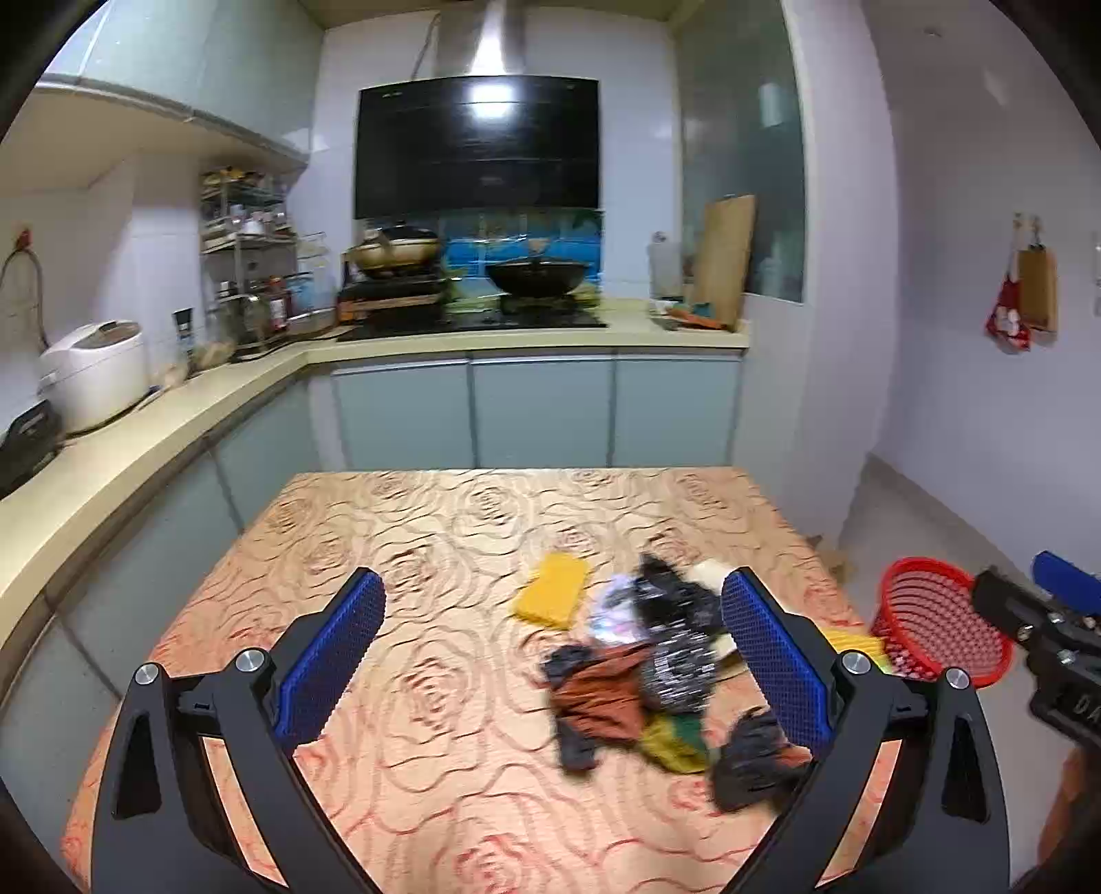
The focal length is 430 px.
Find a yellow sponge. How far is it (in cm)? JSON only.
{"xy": [548, 600], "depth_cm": 33.0}
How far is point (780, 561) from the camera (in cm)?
38.0
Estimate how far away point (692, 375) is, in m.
1.088
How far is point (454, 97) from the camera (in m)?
1.007
